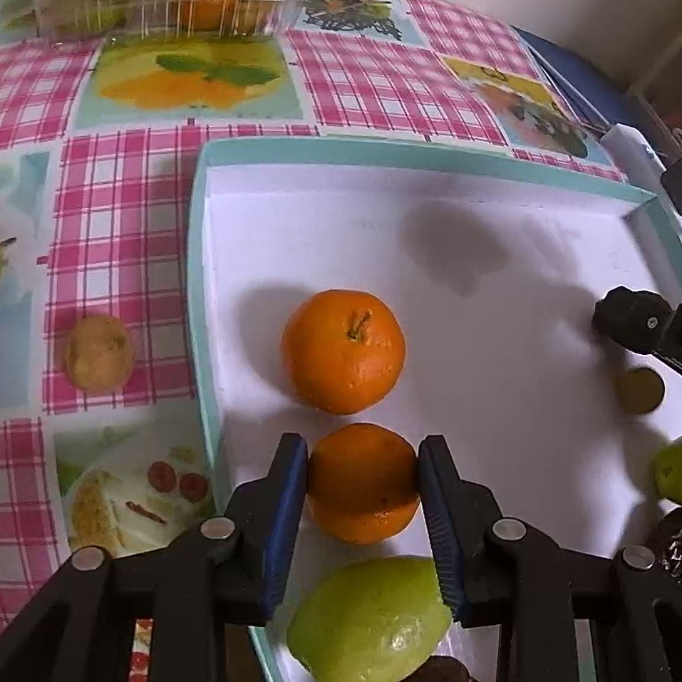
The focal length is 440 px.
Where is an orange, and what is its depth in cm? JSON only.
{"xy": [343, 345], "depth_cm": 12.6}
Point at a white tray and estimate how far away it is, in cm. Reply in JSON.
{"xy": [490, 258], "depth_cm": 20.2}
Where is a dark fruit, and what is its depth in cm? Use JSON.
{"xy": [680, 541], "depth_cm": 15.0}
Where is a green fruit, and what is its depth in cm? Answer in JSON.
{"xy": [375, 618], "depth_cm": 9.8}
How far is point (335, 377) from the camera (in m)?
0.13
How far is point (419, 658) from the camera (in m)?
0.10
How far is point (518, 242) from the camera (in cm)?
21.4
